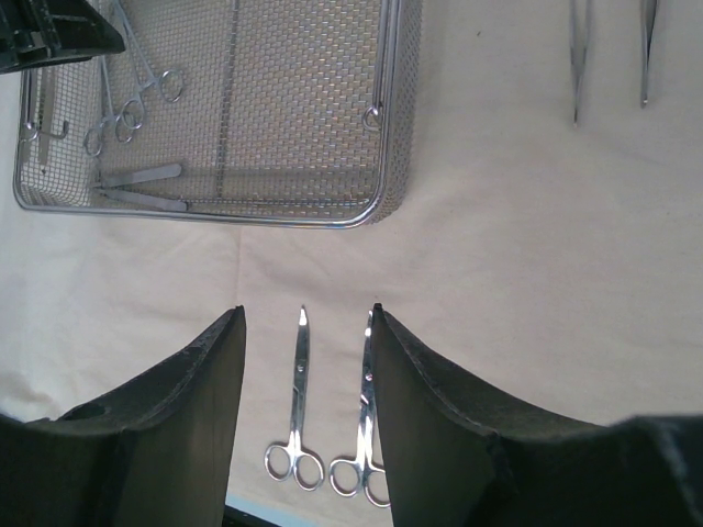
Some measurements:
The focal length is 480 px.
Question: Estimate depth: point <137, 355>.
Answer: 16.6 inches

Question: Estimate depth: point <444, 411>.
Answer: 3.0 inches

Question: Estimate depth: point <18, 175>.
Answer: 15.6 inches

